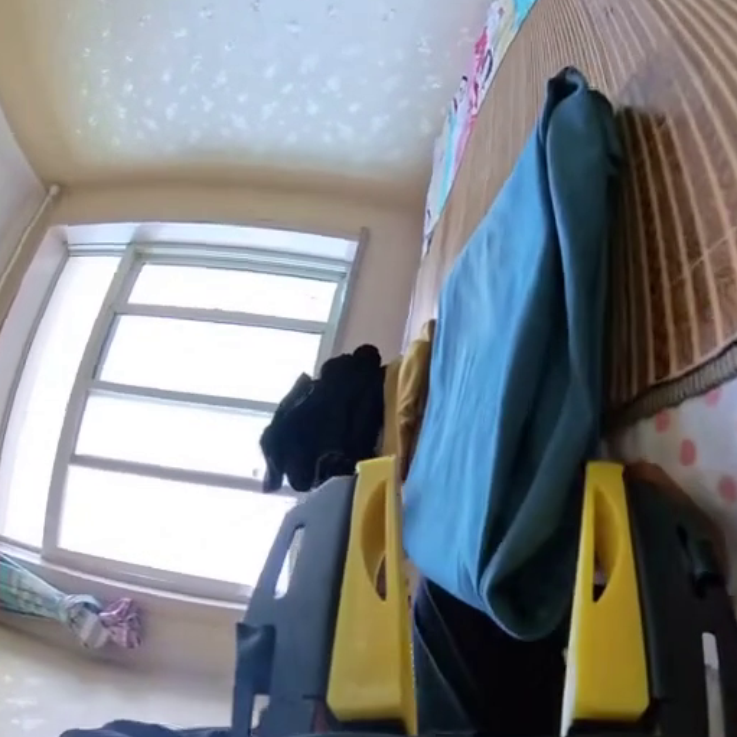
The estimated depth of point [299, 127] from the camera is 190 centimetres.
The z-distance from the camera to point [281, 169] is 217 centimetres.
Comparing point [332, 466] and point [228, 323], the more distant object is point [228, 323].
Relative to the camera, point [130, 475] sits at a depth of 192 centimetres.
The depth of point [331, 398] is 92 centimetres.
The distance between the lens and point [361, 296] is 206 centimetres.
